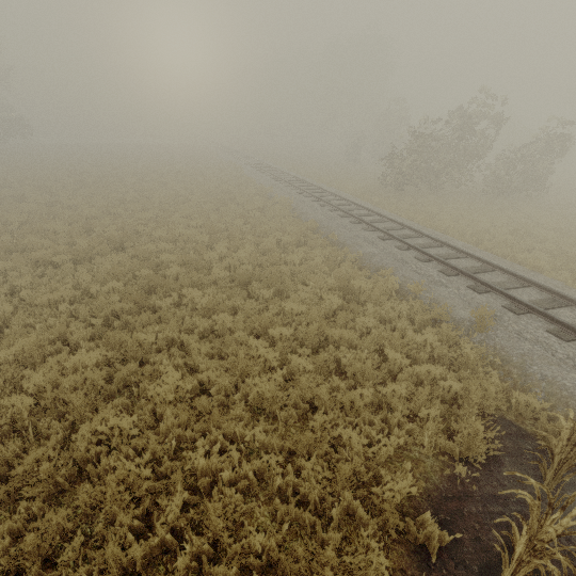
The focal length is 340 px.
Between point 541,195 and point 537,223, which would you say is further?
point 541,195

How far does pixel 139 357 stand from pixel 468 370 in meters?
7.18

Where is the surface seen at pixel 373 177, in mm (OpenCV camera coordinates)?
(8010, -10441, 31836)

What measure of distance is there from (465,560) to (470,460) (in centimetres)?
158

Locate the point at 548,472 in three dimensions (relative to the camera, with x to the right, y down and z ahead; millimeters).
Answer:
(4017, 2822, 5605)

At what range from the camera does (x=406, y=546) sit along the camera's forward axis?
15.8 ft

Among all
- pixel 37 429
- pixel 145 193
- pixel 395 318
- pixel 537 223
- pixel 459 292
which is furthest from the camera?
pixel 145 193

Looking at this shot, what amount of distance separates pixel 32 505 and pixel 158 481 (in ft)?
5.39

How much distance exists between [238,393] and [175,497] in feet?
6.92

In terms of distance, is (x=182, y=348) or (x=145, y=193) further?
(x=145, y=193)

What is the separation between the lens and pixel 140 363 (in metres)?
7.71

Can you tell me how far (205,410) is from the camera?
21.4 feet

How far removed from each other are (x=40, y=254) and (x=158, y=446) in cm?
967

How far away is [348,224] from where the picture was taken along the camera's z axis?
16.4 metres

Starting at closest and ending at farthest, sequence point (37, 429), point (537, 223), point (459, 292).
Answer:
point (37, 429)
point (459, 292)
point (537, 223)

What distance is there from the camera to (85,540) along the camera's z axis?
4.58m

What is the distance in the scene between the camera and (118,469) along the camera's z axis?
4.94 meters

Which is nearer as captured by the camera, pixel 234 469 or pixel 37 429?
pixel 234 469

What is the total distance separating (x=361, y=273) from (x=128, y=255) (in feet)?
28.1

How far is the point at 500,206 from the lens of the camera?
74.3 feet

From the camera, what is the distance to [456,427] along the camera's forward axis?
6330 millimetres

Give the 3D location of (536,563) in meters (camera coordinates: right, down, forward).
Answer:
(2.71, 3.01, 4.02)
